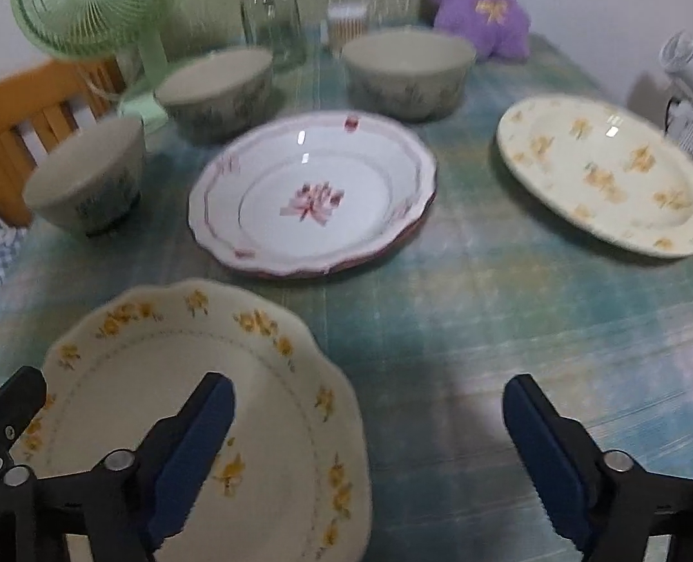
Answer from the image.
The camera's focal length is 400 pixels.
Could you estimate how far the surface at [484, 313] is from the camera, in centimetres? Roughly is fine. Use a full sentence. The estimated depth of the surface at [484, 313] from the camera is 23 cm.
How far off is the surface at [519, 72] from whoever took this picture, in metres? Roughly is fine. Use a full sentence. From where the picture was taken, the surface at [519, 72] is about 0.42 m away.
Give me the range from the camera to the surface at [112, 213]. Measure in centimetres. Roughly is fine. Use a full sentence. The depth of the surface at [112, 213] is 28 cm.
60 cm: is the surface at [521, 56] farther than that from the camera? Nope.
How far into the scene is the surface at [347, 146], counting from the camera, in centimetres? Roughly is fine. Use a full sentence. The z-distance from the camera to the surface at [347, 146] is 32 cm.
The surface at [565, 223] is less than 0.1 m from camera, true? Nope.
